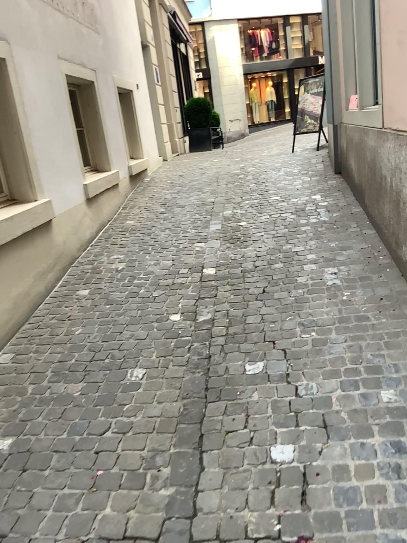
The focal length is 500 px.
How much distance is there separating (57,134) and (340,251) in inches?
106

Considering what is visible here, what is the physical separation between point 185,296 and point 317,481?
1.91 metres

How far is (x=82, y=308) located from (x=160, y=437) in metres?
1.58

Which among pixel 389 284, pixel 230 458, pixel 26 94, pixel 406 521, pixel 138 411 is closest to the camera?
pixel 406 521

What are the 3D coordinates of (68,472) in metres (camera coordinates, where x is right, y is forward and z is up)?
(-0.56, 2.06, -0.83)

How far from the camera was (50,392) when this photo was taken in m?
2.62

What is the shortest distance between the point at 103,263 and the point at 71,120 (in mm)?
1595

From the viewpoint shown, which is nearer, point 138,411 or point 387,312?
point 138,411

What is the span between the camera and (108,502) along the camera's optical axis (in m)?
1.89

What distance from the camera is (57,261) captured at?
4061 mm

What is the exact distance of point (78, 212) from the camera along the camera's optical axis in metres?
4.81

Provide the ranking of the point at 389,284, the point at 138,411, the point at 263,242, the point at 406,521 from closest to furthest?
1. the point at 406,521
2. the point at 138,411
3. the point at 389,284
4. the point at 263,242

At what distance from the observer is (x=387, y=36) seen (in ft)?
9.72

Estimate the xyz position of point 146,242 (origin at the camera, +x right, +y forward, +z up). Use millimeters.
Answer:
(-556, 4821, 282)

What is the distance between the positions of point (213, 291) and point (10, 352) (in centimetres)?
141

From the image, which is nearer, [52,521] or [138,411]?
[52,521]

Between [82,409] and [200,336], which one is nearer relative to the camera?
[82,409]

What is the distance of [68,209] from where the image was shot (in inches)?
182

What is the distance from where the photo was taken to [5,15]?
3669mm

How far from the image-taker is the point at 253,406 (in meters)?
2.31

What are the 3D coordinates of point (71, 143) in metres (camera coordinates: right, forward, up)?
(-1.29, 4.83, 1.24)

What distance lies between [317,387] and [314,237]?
6.95 ft

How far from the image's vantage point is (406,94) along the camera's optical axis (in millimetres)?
2996
